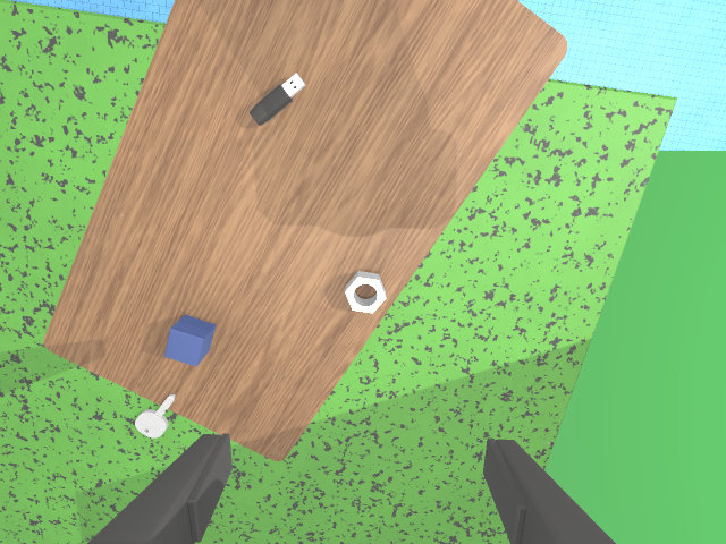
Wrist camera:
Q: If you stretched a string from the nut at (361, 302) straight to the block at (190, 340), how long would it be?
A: Looks like 12.5 cm.
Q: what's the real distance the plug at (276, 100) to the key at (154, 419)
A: That's roughly 27.2 cm.
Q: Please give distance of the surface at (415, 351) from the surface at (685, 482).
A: Straight line: 56.1 cm.
